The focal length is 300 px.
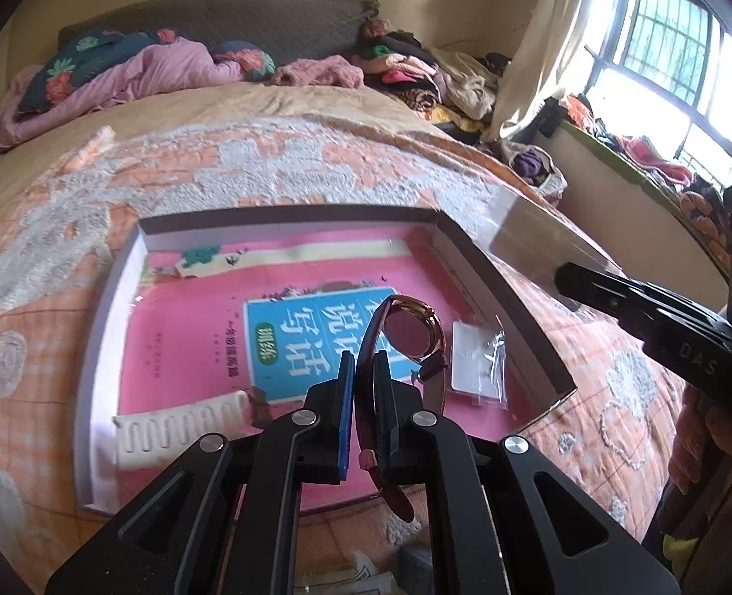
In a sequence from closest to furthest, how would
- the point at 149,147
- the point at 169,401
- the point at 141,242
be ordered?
the point at 169,401
the point at 141,242
the point at 149,147

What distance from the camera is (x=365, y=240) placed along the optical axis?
28.7 cm

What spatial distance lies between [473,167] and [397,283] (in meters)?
0.45

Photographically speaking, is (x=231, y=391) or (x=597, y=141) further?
(x=597, y=141)

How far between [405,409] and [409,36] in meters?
2.08

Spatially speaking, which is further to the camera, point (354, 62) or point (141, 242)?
point (354, 62)

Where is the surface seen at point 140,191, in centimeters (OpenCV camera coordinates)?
(-28.3, -13.1, 27.5)

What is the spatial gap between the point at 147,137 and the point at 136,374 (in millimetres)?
548

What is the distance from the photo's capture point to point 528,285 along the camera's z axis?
30.1cm

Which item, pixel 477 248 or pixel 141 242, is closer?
pixel 141 242

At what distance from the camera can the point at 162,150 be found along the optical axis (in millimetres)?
368

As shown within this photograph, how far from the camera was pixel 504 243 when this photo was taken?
6.07 inches

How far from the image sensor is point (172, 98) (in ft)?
2.32

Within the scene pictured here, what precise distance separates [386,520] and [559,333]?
0.779 feet

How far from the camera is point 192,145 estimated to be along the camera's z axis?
395mm

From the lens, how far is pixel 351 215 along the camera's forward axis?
27.3 centimetres

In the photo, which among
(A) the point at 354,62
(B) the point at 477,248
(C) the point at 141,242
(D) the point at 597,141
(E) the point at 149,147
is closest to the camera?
(C) the point at 141,242

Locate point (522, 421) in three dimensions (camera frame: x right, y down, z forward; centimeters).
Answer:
(11.5, 9.2, 18.3)

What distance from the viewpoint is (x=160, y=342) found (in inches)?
6.50

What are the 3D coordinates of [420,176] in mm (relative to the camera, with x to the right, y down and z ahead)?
(91, -198, 455)

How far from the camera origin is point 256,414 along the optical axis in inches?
6.00

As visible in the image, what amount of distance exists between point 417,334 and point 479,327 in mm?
105
